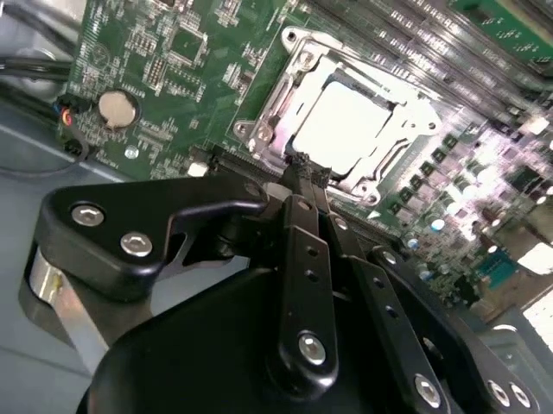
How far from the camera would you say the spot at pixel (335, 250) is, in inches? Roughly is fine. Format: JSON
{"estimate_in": 4}
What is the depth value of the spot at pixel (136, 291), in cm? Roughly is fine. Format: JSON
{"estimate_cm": 7}
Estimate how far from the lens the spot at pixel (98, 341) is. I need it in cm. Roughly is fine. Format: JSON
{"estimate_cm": 6}
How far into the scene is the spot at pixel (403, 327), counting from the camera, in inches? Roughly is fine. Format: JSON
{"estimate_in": 3}
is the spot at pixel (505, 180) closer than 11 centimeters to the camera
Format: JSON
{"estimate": false}
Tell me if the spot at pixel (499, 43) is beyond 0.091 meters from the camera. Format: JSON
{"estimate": true}
